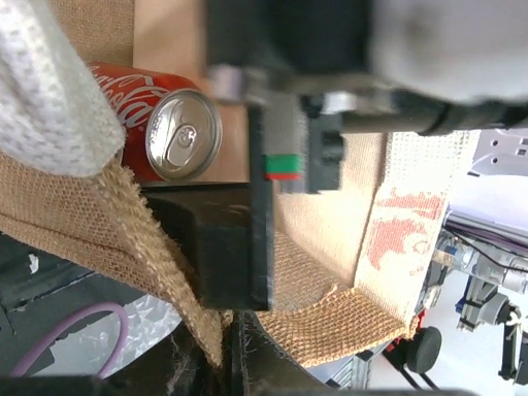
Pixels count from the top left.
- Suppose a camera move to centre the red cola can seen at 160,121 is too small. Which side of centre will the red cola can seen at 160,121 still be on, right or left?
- Left
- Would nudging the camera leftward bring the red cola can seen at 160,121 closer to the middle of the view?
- Yes
